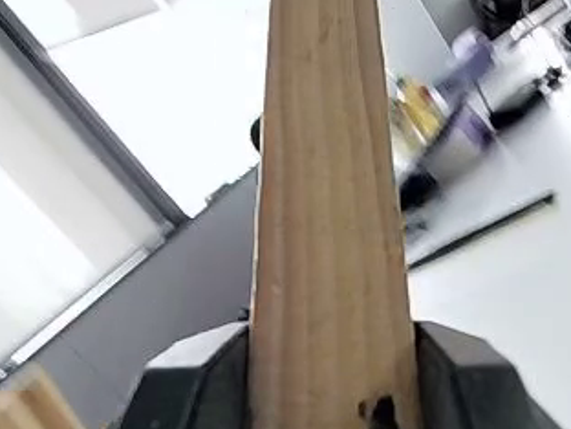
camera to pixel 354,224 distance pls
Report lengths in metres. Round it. 0.11 metres
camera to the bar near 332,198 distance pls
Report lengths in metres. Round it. 0.12 metres
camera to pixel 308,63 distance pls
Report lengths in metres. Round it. 0.14 metres
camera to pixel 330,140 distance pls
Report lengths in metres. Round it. 0.13 metres
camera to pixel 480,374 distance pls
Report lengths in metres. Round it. 0.07 metres
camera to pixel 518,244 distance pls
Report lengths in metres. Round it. 0.55 metres
